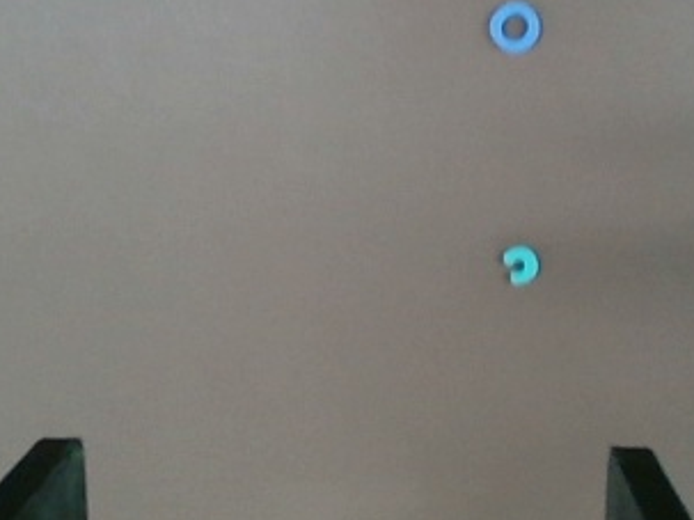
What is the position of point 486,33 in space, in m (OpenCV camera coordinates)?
(0.094, -0.153, 0.581)

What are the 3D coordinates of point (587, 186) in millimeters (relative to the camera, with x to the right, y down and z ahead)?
(166, -51, 601)

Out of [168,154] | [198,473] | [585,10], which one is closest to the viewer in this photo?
[585,10]

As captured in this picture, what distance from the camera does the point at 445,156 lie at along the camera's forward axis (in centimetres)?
60.4

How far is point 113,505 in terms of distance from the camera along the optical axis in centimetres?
68.3

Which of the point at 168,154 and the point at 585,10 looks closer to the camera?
the point at 585,10

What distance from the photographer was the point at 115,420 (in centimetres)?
66.8

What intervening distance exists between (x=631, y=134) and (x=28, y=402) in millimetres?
468

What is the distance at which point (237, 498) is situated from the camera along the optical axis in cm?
67.4

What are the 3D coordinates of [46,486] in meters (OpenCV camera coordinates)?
(-0.045, 0.034, 0.143)

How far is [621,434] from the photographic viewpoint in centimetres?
64.0

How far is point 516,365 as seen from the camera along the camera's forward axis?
63.5 centimetres

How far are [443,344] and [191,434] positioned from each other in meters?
0.193

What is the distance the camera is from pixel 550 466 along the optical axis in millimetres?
650

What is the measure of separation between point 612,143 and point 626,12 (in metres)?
0.089

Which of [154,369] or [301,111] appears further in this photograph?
[154,369]

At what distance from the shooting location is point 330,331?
640mm

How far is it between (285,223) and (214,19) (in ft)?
0.485

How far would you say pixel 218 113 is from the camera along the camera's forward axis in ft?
1.998

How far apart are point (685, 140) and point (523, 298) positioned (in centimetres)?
15.6

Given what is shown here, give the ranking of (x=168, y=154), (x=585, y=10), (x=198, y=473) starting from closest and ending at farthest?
(x=585, y=10), (x=168, y=154), (x=198, y=473)

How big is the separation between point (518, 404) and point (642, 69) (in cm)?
25.0

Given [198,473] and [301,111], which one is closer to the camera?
[301,111]
